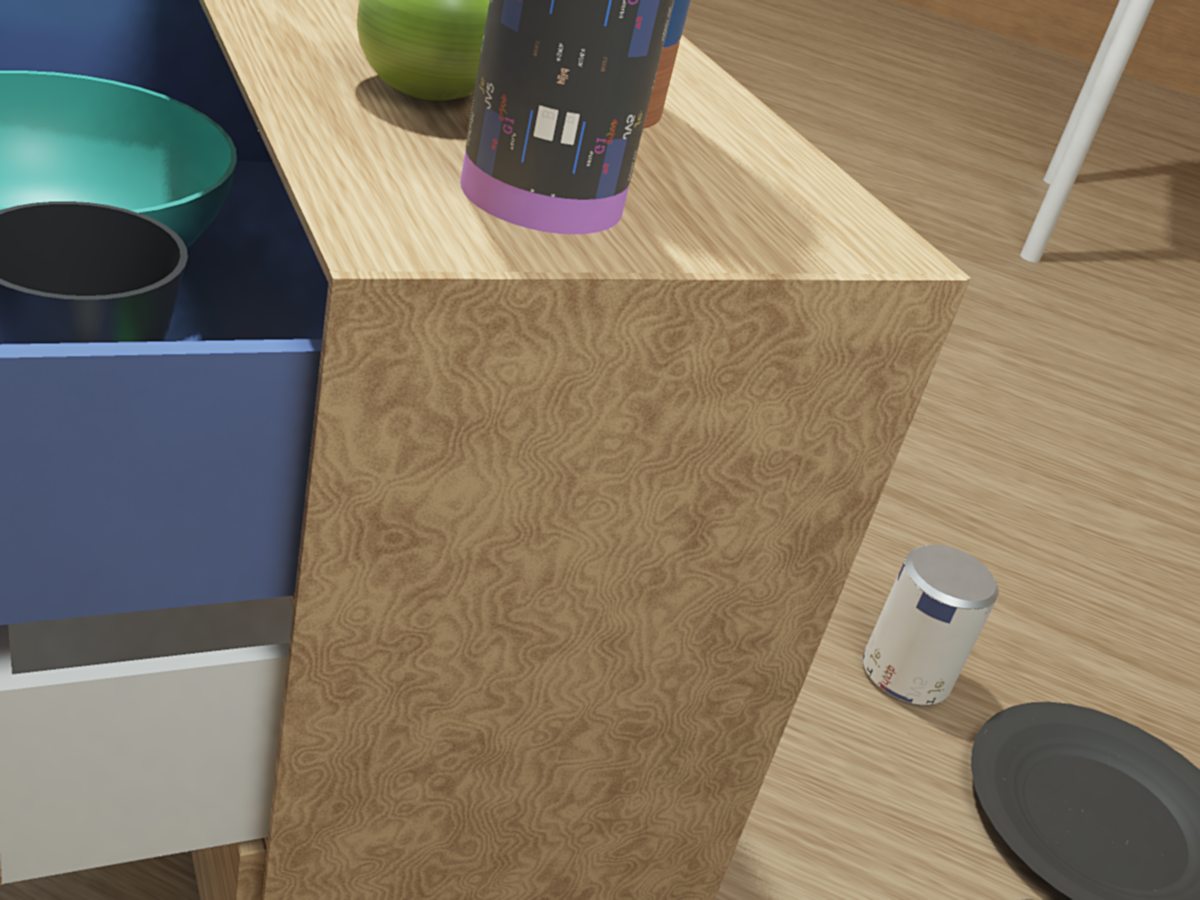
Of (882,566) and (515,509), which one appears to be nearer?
(515,509)

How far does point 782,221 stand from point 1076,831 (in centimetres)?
59.6

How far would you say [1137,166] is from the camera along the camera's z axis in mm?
2378

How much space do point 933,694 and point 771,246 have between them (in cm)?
58.2

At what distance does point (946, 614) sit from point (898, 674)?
71 mm

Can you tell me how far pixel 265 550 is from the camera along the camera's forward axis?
51.7cm

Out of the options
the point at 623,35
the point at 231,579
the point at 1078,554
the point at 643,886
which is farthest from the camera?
the point at 1078,554

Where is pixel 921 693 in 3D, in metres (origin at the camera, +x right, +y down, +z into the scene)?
(0.251, 0.190, 1.022)

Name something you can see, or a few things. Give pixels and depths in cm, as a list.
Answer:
- can [930,624]: 98.7 cm
- plate [1091,802]: 98.0 cm

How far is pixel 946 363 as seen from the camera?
5.077 ft

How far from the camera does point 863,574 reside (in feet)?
3.82

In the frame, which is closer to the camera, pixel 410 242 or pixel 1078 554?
pixel 410 242

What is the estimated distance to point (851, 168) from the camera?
204.1 cm

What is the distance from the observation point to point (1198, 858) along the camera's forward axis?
952 millimetres

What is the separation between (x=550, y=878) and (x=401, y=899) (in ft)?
0.28

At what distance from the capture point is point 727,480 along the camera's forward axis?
58.0 cm

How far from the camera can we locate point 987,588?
0.99 m

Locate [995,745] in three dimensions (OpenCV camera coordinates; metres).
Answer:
(0.300, 0.224, 0.995)
